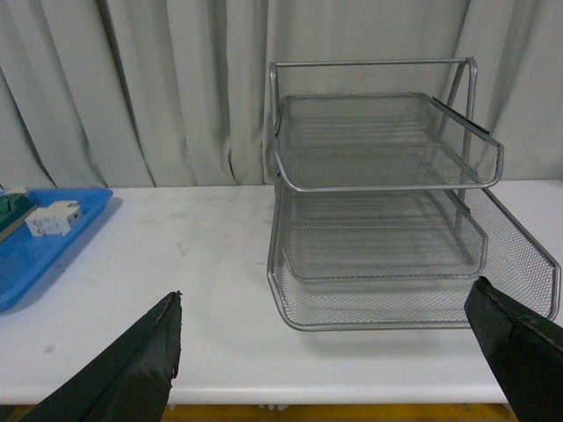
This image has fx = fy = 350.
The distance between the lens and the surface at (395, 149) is twenty-seven inches.
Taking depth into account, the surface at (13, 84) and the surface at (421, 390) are thirty-one inches apart.
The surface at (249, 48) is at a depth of twenty-three inches.
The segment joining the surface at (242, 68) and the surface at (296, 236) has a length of twelve inches.
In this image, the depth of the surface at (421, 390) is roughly fourteen inches.
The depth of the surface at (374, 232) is twenty-three inches.
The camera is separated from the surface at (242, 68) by twenty-four inches.
